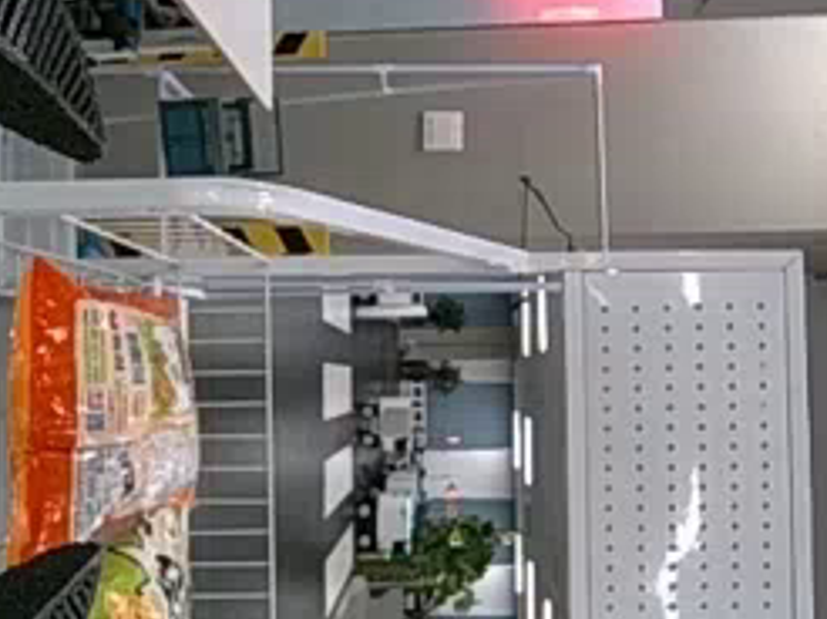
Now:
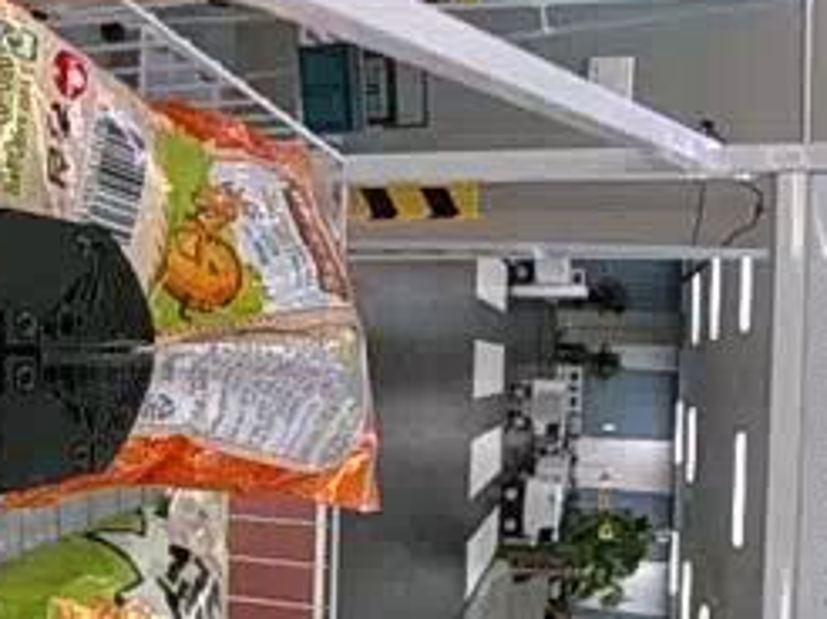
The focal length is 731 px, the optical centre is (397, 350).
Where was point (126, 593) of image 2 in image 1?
[142, 588]
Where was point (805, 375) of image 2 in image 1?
[587, 407]
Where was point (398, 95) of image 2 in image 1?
[253, 143]
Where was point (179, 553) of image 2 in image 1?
[163, 560]
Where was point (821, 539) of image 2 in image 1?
[603, 509]
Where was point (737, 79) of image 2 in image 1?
[548, 135]
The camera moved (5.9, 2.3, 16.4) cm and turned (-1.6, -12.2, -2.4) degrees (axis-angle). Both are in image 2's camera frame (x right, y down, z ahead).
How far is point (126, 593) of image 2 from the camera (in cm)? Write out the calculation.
Match in image 1: (142, 588)
Lens distortion: small
Without the rotation = (142, 588) rotated by (1.6, 12.2, 2.4) degrees = (300, 547)
Parallax in x = 300 - 126 = 174 px
Pixels from centre = 300 - 397 = -97 px
Depth = (focal length · move right - pixels from centre · move ahead) / parallax = (731 · 5.9 - (-97) · 16.4) / 174 = (4312.9 - (-1590.8)) / 174 = 5903.7 / 174 = 33.9 cm
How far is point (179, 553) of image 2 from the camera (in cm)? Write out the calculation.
Match in image 1: (163, 560)
Lens distortion: small
Without the rotation = (163, 560) rotated by (1.6, 12.2, 2.4) degrees = (319, 523)
Parallax in x = 319 - 179 = 140 px
Pixels from centre = 319 - 397 = -78 px
Depth = (focal length · move right - pixels from centre · move ahead) / parallax = (731 · 5.9 - (-78) · 16.4) / 140 = (4312.9 - (-1279.2)) / 140 = 5592.1 / 140 = 39.9 cm
